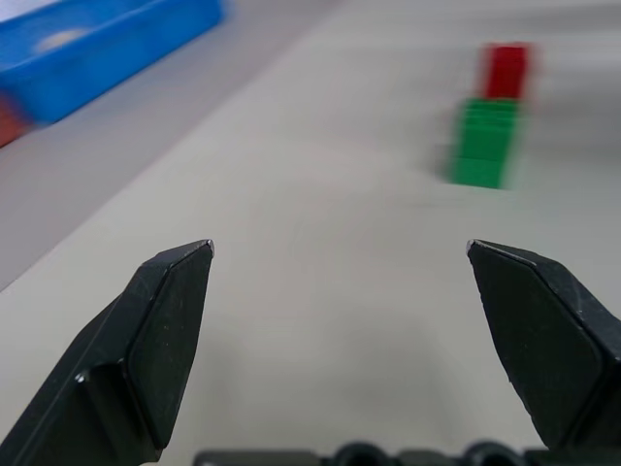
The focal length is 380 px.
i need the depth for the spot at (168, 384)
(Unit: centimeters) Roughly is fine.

The depth is 7 centimeters.

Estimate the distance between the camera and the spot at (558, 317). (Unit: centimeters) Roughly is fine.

It's about 7 centimeters away.

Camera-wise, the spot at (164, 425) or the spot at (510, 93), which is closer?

That would be the spot at (164, 425).

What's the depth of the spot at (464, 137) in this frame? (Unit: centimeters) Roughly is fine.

I'd estimate 20 centimeters.

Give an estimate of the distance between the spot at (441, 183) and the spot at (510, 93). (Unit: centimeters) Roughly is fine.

Approximately 9 centimeters.

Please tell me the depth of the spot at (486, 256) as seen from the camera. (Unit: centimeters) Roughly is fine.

That's 9 centimeters.

